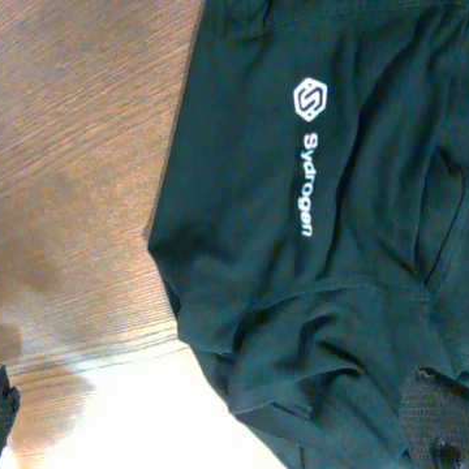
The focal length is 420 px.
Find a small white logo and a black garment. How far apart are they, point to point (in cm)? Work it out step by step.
Small white logo: at (310, 91), depth ≈ 24.7 cm
Black garment: at (357, 199), depth ≈ 23.8 cm
Gap across the image ≈ 6.8 cm
Depth gap = 24.7 - 23.8 = 0.9 cm
Total distance = sqrt(gap across the image^2 + depth gap^2) = sqrt(6.8^2 + 0.9^2) = 6.9 cm
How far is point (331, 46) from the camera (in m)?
0.23
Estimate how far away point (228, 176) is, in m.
0.28
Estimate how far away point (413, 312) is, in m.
0.24
